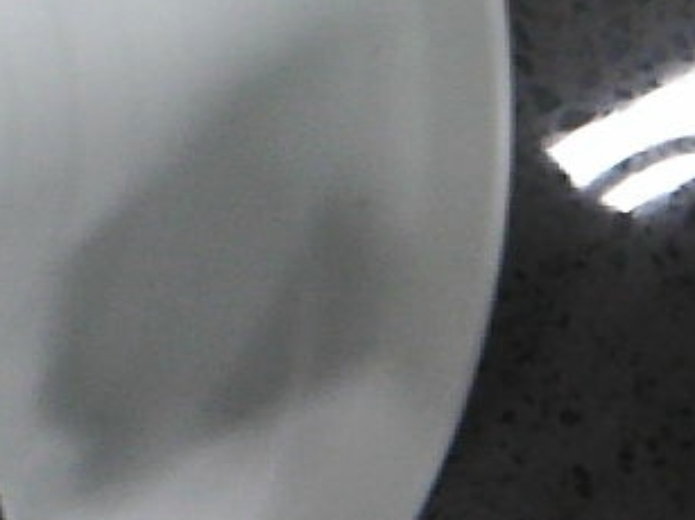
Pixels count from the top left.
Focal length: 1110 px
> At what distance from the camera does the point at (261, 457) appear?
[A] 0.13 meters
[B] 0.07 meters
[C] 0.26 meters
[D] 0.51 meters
A
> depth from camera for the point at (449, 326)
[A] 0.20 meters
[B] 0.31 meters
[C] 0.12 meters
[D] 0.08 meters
C
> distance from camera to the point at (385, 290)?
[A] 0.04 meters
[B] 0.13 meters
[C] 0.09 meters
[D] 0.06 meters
B
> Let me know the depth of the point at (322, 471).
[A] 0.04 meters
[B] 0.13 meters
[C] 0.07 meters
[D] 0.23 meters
B
